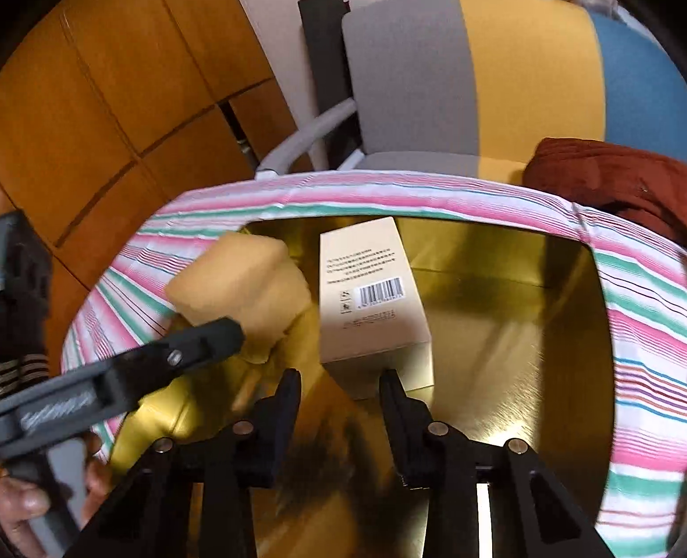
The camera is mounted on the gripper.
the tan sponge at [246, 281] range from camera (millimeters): 159
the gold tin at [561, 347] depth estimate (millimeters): 125
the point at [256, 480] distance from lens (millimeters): 58
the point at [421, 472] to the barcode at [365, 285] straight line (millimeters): 91
